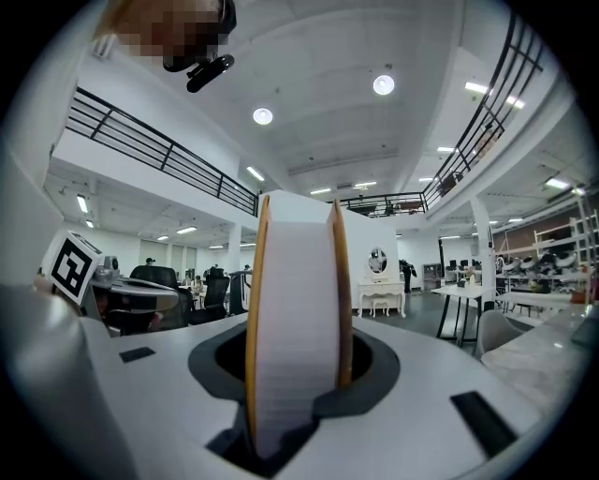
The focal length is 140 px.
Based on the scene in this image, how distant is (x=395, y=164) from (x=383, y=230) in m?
4.707

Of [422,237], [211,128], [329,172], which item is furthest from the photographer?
[329,172]

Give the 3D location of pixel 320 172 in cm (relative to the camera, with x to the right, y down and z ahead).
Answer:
(111.3, -331.4, 630.0)

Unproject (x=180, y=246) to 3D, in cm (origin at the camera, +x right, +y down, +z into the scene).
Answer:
(-602.4, 24.6, 603.1)

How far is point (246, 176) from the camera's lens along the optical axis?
5464 millimetres

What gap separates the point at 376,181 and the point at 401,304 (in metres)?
6.655

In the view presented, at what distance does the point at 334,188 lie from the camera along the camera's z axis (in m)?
7.208

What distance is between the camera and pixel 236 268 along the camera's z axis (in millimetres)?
3337

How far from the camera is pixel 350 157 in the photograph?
5.402 meters

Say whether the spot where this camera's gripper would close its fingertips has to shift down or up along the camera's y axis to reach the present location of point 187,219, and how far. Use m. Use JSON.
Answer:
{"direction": "up", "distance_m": 0.645}

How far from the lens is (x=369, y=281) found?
9.509 feet

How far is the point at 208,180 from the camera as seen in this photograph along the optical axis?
2912mm

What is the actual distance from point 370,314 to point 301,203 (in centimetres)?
318.2

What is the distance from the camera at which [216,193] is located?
3.219m

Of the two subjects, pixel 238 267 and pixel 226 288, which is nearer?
pixel 226 288

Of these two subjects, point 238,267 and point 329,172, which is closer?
point 238,267

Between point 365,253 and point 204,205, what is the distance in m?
3.730

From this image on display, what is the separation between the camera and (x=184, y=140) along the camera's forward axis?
2207 mm

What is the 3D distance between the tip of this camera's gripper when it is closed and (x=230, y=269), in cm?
361.7

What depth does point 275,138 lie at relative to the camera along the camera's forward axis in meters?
4.473

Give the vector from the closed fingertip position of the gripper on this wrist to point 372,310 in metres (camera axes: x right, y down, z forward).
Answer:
(1.727, 1.526, 2.686)

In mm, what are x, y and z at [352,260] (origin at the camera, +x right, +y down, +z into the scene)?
(1277, 438, 3128)

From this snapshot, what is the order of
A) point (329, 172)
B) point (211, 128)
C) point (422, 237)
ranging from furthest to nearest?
point (329, 172) > point (422, 237) > point (211, 128)

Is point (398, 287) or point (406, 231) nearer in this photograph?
point (398, 287)

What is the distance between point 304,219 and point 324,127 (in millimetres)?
3458

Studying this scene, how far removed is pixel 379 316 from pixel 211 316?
307.9 cm

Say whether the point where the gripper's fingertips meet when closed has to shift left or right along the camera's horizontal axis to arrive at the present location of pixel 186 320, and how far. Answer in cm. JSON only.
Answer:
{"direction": "left", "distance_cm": 71.4}
